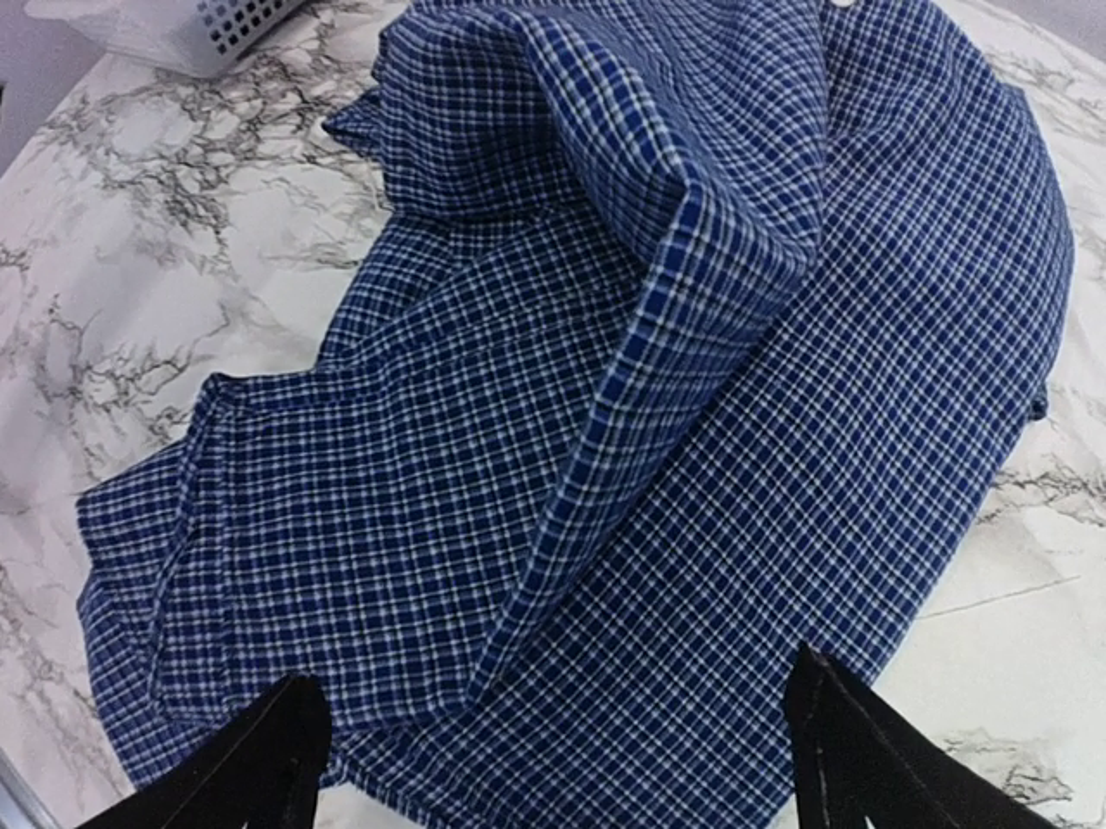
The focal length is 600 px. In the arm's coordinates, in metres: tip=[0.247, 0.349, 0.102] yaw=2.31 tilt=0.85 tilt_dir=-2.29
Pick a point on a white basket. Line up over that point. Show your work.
White basket: at (194, 38)
Spot straight below the gripper: (574, 686)
Offset right in the image ≈ -0.216 m
Offset up in the image ≈ 0.335 m
Image right, in the arm's axes = (cos(yaw), sin(yaw)) = (cos(2.31), sin(2.31)) = (-0.674, 0.739)
Image up, in the arm's axes = (-sin(yaw), cos(yaw)) = (-0.739, -0.674)
Move = offset right × image right + offset up × image up = -0.216 × (-0.674, 0.739) + 0.335 × (-0.739, -0.674) = (-0.102, -0.385) m
New position = tip + move = (0.247, 0.349) + (-0.102, -0.385) = (0.145, -0.036) m
Length of the move = √((-0.102)² + (-0.385)²) = 0.398 m
Already lined up (within 0.02 m)? 0.398 ≥ 0.02, so no
